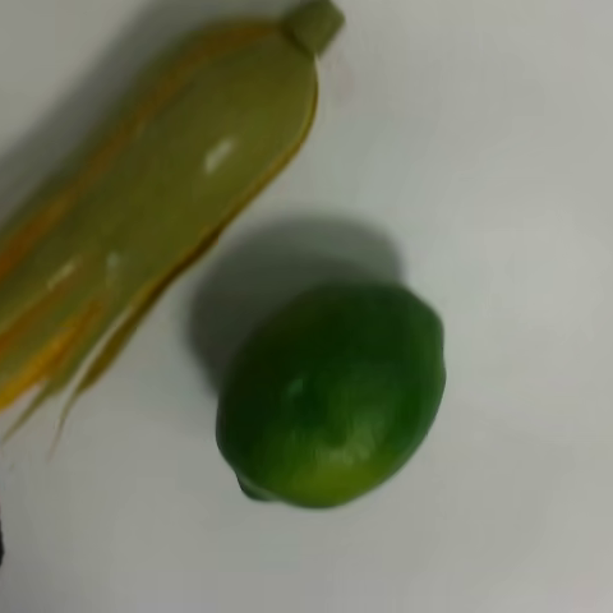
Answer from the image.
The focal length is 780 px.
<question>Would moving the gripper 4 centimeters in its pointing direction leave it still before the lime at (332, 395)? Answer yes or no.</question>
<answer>yes</answer>
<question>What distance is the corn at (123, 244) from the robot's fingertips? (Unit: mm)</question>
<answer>123</answer>
